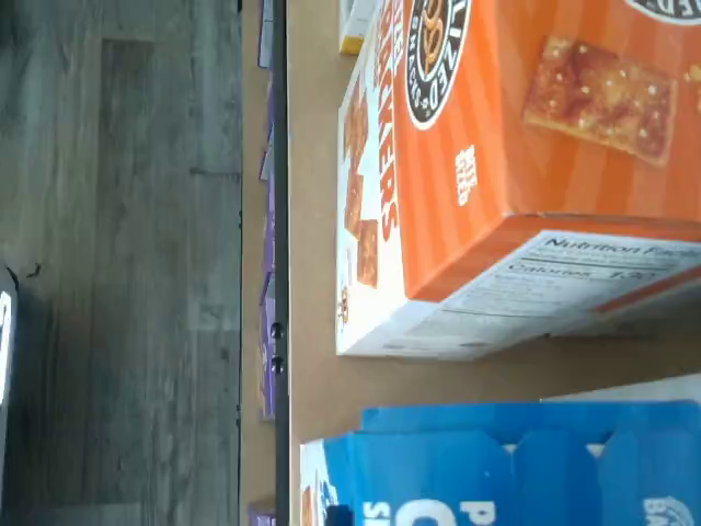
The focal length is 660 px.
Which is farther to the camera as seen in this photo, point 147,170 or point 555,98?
point 147,170

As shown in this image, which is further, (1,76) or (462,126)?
(1,76)

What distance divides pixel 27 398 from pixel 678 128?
3.317 ft

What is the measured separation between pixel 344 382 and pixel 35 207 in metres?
0.881

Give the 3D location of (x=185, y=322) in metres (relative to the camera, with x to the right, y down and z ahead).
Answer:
(-0.276, 0.076, 1.047)

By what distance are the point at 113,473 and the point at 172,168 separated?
0.491 metres

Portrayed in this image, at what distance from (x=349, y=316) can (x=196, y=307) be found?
2.608ft

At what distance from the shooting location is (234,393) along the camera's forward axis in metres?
1.034

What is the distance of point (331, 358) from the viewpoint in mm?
338

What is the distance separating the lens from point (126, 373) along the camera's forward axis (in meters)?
1.007

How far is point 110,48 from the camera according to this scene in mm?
1143

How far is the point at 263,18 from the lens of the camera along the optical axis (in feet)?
3.224

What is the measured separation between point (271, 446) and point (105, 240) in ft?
1.377

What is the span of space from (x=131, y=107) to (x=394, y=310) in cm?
101.8

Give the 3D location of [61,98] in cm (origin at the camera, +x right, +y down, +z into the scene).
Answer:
(-49.3, -29.2, 110.0)

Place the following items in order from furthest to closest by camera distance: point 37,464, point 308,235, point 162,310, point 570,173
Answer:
point 162,310, point 37,464, point 308,235, point 570,173

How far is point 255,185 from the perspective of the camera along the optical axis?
42.01 inches

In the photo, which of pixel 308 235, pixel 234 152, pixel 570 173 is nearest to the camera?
pixel 570 173

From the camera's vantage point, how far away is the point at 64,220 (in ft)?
3.436

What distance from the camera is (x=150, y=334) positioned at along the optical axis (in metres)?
1.030

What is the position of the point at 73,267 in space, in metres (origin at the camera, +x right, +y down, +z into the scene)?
(-0.444, -0.011, 1.031)

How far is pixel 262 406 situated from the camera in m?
0.875

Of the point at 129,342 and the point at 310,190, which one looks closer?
the point at 310,190
